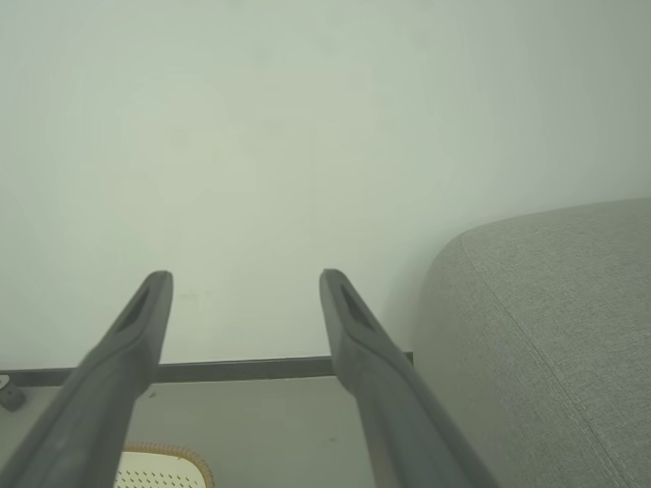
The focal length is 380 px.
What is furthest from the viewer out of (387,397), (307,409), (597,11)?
(307,409)

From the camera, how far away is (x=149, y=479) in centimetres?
46.0

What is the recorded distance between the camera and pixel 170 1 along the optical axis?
0.423 meters

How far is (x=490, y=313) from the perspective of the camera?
14.39 inches

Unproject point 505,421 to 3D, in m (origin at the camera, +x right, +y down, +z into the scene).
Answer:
(0.139, 0.139, 0.304)

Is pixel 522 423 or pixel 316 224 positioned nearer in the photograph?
pixel 522 423

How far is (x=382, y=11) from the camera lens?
436 millimetres

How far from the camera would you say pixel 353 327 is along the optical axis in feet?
0.290

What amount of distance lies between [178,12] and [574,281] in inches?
19.36

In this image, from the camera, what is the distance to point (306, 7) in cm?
43.3

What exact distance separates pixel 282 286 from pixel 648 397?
46.0cm

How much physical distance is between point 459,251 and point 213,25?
390 millimetres

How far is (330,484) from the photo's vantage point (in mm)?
538

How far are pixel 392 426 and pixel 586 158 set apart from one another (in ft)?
1.842

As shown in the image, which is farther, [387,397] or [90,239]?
[90,239]

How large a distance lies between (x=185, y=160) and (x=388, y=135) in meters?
0.275

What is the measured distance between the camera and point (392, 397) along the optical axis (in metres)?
0.072

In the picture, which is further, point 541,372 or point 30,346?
point 30,346

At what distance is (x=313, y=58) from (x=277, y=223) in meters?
0.221

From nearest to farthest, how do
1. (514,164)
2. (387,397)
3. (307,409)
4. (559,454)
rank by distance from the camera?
(387,397) < (559,454) < (514,164) < (307,409)

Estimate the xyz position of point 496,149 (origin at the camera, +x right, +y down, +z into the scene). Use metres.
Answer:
(0.209, -0.116, 0.511)

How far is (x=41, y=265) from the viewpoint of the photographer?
595mm

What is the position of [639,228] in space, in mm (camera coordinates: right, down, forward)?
(291, -13, 392)
